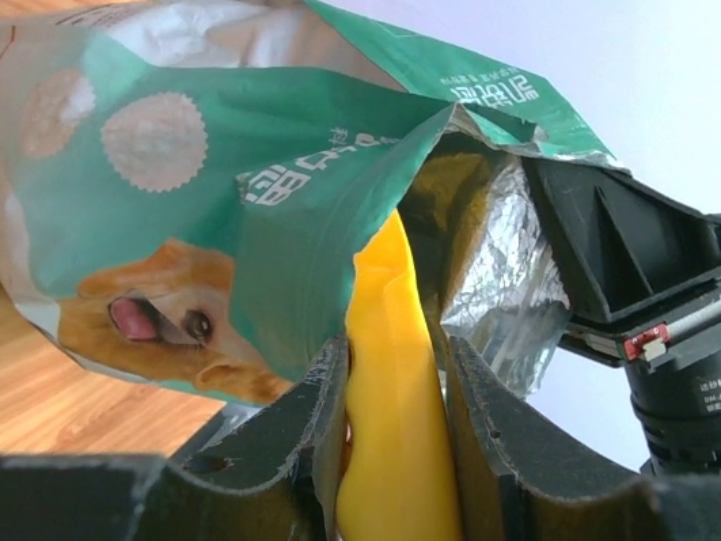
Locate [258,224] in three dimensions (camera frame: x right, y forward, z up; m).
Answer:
(-0.035, 0.208, 0.016)

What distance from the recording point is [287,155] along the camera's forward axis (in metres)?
0.24

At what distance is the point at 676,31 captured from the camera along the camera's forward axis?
66.8cm

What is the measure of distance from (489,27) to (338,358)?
67.7 centimetres

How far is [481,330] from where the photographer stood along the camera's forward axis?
0.23 metres

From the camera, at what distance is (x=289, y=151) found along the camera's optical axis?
0.24 meters

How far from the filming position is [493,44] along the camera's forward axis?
706mm

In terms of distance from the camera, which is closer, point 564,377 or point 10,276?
point 10,276

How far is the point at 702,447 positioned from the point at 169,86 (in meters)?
0.28

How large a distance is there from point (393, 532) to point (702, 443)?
20.0 centimetres

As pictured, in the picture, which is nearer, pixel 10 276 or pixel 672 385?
pixel 672 385

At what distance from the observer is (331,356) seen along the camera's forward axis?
126mm

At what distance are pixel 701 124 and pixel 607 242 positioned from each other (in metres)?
0.57

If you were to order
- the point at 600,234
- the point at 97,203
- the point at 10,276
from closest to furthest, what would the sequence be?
the point at 600,234
the point at 97,203
the point at 10,276

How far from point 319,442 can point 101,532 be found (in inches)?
2.09

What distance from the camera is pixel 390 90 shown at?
222 mm

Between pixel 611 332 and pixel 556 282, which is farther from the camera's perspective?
pixel 556 282

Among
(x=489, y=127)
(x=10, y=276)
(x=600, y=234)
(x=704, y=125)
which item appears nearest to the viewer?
(x=489, y=127)

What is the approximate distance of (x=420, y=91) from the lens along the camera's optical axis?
22.0cm

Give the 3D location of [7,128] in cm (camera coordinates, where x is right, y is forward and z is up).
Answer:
(-16.8, 29.5, 6.8)

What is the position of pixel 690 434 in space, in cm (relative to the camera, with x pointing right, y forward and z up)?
(14.2, 23.9, -7.0)

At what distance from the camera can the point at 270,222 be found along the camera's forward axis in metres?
0.20

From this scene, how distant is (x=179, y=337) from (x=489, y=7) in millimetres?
595
